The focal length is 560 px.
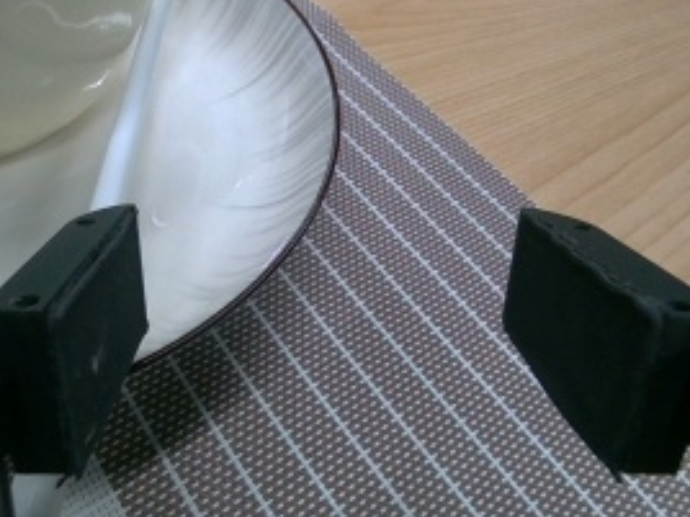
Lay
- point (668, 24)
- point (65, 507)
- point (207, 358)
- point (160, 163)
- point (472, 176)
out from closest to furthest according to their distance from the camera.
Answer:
point (65, 507) < point (207, 358) < point (160, 163) < point (472, 176) < point (668, 24)

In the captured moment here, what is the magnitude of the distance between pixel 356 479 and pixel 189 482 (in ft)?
0.122

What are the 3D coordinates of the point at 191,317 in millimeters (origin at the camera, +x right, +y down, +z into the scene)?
(-33, 13, 116)

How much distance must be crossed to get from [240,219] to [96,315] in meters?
0.073

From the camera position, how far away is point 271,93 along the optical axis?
0.557 feet

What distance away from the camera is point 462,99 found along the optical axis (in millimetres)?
216

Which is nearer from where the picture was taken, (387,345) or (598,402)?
(598,402)

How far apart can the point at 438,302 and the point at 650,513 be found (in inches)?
2.74

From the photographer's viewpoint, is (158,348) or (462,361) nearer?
(158,348)

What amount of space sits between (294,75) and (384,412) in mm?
99

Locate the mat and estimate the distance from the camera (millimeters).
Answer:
(364, 417), 136 millimeters

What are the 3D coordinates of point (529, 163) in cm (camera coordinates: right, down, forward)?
(6.4, -3.4, 20.3)

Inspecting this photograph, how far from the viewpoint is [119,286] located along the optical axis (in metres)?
0.085

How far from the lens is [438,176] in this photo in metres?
0.188

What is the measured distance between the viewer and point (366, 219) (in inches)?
6.74

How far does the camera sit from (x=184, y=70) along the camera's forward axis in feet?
0.587

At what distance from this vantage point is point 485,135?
20.7 centimetres

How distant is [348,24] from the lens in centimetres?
22.8
